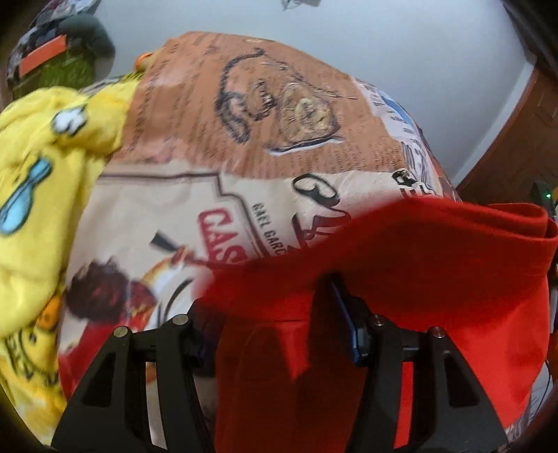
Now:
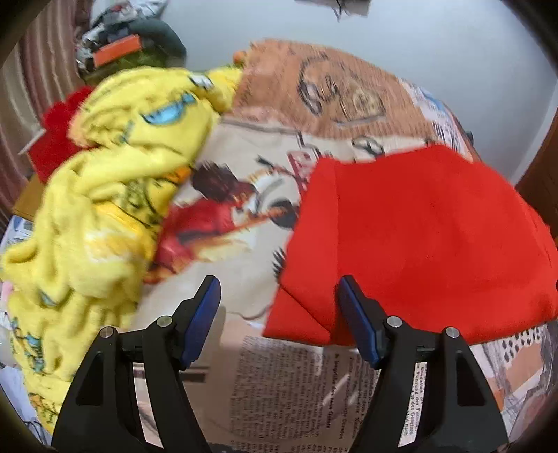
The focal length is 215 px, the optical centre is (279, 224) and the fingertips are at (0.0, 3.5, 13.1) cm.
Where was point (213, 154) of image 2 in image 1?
[91, 245]
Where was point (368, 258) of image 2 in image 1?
out of view
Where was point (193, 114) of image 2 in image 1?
[45, 198]
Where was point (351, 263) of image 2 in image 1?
out of view
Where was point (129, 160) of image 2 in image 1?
out of view
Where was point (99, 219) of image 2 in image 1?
out of view
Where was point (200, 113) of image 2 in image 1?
[59, 187]
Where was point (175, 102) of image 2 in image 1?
[20, 188]
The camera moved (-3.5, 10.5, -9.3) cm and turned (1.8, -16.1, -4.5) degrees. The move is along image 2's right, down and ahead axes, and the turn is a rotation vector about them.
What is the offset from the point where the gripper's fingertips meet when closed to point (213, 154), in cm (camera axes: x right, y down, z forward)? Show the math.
In image 1: (91, 245)
Lens distortion: too large to triangulate
Depth ≈ 26.4 cm
Right of the camera ≈ -8.7 cm
Down from the camera ≈ -9.3 cm
From the fingertips = (right, down, depth) - fingertips = (-8.7, -9.3, 26.4) - (0.0, 3.5, 13.1) = (-8.7, -12.8, 13.3) cm
Is that point where the fingertips would close? no
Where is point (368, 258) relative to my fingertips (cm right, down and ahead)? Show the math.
In image 1: out of view, so can't triangulate
Depth ≈ 14.8 cm
Right of the camera ≈ 6.6 cm
Down from the camera ≈ 2.5 cm
From the fingertips = (right, down, depth) - fingertips = (6.6, 2.5, 14.8) - (0.0, 3.5, 13.1) = (6.6, -1.0, 1.7) cm
Is that point where the fingertips would close? no
